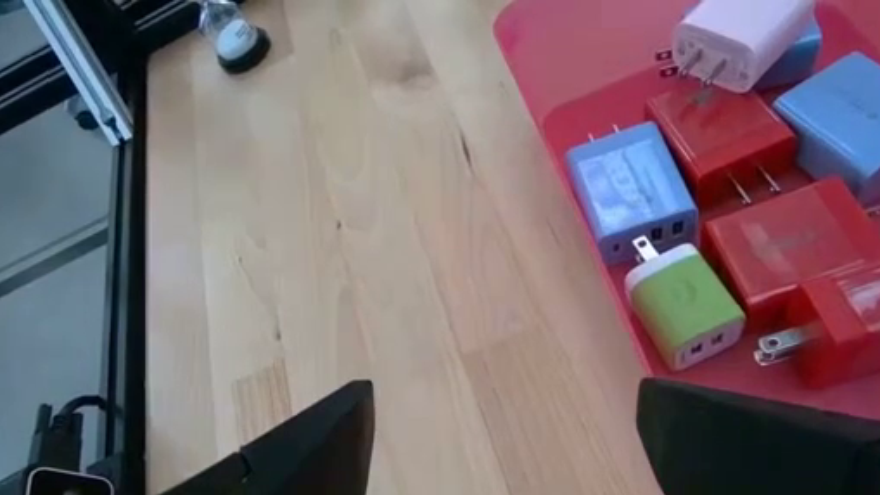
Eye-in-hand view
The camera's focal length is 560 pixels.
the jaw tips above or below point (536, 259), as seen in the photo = below
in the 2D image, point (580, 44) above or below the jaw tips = above
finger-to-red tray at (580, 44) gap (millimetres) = 257
